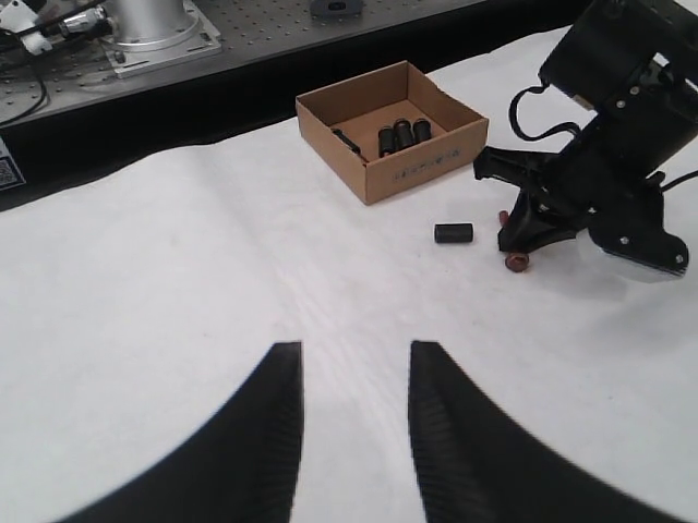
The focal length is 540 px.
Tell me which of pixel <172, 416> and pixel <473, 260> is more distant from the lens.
pixel <473, 260>
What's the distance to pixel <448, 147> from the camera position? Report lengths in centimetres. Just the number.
53.0
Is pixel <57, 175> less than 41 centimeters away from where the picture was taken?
nope
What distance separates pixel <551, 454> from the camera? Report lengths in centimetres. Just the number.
7.5
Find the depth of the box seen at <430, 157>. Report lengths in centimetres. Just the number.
52.5
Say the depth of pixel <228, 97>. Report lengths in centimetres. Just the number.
63.5
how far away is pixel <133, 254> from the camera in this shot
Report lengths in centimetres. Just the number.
48.3
